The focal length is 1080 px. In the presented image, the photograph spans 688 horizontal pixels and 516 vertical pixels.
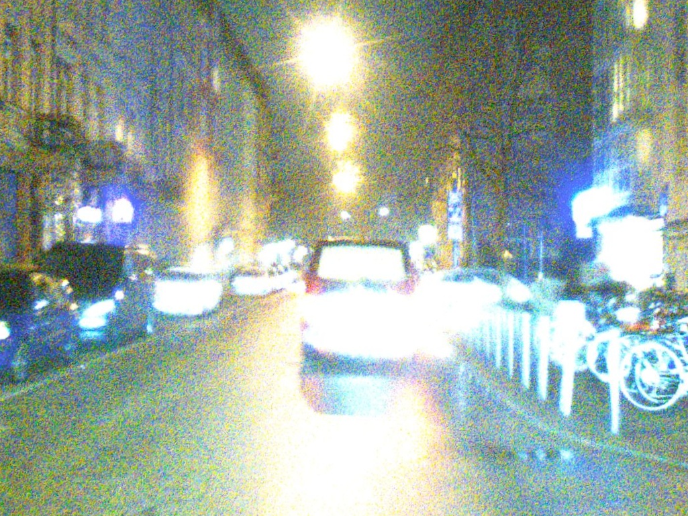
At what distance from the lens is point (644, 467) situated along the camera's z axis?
8523mm

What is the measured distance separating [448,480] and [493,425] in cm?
299

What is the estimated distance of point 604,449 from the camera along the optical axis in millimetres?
9466

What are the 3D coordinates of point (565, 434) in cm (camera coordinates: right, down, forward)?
(211, 160, 1027)

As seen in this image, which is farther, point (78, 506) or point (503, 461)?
point (503, 461)

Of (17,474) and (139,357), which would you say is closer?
(17,474)

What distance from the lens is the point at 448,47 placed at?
31695 mm

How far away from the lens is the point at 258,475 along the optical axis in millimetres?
8109

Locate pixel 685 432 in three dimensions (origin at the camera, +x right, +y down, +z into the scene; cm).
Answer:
(313, 152, 983)

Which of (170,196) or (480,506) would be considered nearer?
(480,506)

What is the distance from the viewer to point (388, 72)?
106ft

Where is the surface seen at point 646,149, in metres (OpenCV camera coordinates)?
(11.06, -3.78, 39.21)

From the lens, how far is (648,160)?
3904 cm

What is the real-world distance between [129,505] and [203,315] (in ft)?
81.0

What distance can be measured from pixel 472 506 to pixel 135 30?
134 feet

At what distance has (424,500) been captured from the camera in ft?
24.2

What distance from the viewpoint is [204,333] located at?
3184 cm

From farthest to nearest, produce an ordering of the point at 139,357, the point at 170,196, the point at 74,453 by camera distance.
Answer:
1. the point at 170,196
2. the point at 139,357
3. the point at 74,453

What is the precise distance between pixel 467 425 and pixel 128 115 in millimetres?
34657

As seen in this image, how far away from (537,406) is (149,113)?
124 feet

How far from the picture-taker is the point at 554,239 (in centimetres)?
5659

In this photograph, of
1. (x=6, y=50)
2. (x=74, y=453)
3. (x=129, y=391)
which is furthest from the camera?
(x=6, y=50)

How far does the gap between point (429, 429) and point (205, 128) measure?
57395 millimetres
